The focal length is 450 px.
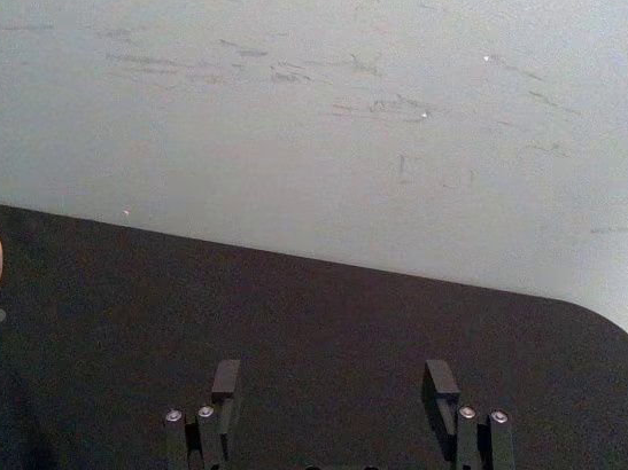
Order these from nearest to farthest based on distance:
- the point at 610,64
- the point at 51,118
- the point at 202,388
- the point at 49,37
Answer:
the point at 202,388
the point at 610,64
the point at 49,37
the point at 51,118

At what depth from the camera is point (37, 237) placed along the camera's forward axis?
1.309ft

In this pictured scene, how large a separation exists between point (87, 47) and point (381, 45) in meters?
0.24

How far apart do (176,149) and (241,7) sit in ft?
0.44

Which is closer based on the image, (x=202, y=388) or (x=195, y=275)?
(x=202, y=388)

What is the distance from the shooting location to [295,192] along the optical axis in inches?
16.44

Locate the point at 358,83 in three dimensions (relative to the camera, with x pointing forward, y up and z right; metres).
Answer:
(0.367, 0.124, 0.036)

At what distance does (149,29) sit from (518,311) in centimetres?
40.2

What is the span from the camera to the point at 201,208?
43.4 centimetres

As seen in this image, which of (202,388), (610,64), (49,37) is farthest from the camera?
(49,37)

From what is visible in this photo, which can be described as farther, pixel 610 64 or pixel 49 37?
pixel 49 37

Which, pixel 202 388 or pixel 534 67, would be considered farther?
pixel 534 67

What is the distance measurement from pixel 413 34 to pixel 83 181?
32.7 centimetres

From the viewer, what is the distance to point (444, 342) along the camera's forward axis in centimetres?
36.8

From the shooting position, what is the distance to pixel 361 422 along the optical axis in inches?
11.81

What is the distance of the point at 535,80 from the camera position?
13.97 inches

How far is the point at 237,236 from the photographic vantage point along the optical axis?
1.457 feet

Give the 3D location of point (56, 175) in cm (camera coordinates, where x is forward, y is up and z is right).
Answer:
(43.1, 5.7, -24.8)

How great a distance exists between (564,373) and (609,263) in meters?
0.13

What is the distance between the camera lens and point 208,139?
1.317ft

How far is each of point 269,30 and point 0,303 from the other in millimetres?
292

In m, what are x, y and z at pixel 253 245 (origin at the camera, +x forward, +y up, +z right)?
(0.446, -0.011, -0.060)

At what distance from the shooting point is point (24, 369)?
0.29m
